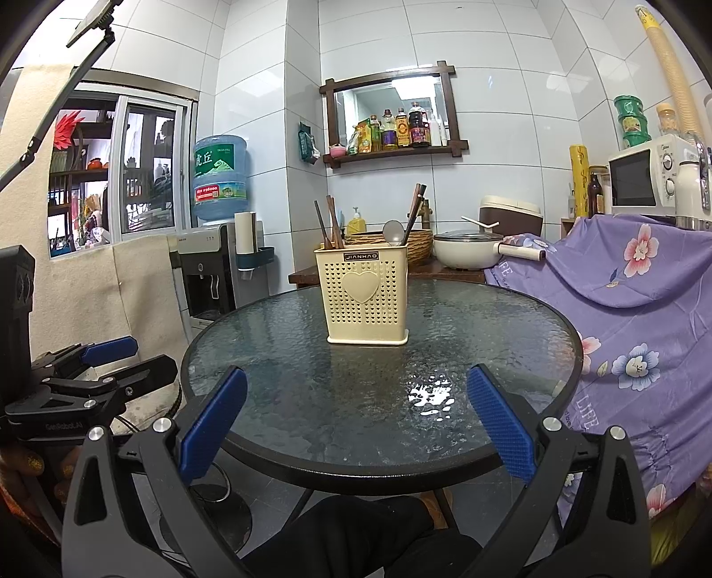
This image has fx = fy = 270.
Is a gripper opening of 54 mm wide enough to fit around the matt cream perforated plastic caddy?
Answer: No.
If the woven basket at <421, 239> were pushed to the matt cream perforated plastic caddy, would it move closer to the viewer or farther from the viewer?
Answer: Closer.
